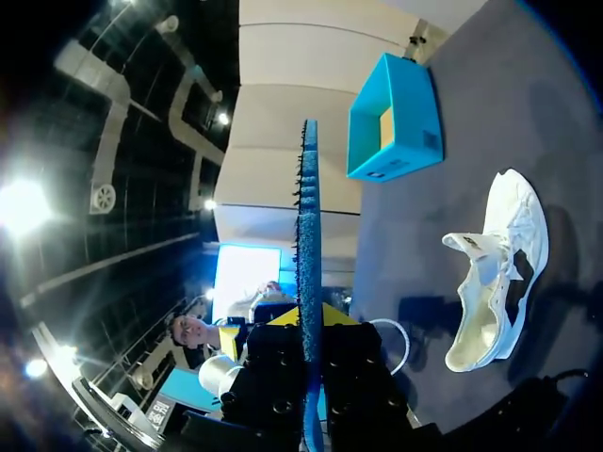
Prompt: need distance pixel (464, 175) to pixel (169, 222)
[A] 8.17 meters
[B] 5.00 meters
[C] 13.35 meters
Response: [B]

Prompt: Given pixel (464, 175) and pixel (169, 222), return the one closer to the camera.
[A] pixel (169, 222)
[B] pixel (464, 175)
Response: [B]

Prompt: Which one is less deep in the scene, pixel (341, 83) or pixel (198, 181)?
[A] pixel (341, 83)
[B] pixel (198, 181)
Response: [A]

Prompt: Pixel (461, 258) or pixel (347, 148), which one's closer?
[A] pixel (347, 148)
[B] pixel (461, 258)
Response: [B]

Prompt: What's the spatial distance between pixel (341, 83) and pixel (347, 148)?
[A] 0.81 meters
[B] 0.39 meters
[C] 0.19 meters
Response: [A]

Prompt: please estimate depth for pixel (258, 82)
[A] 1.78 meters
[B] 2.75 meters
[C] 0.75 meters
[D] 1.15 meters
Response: [A]

